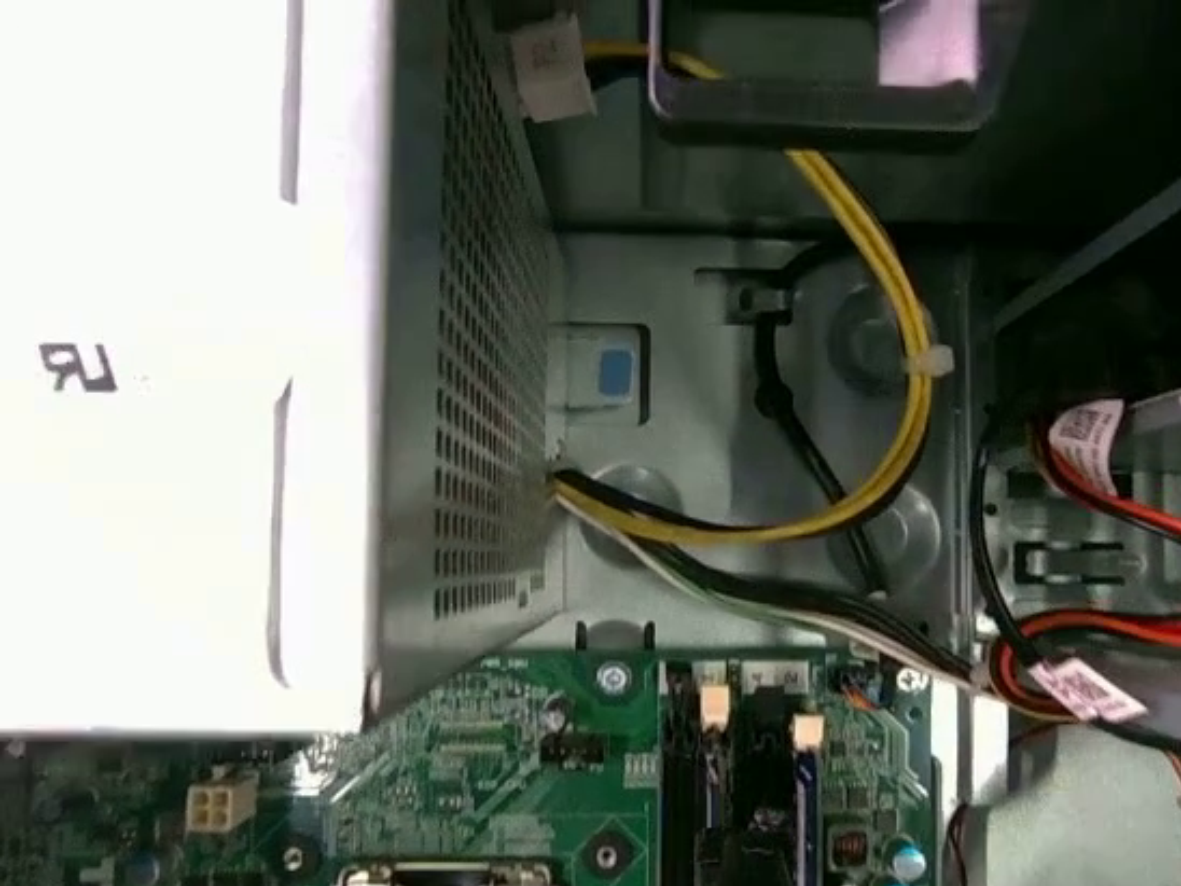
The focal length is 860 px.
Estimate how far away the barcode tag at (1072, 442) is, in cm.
16.4
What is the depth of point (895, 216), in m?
0.209
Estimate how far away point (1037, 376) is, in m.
0.181
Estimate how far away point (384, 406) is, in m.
0.070
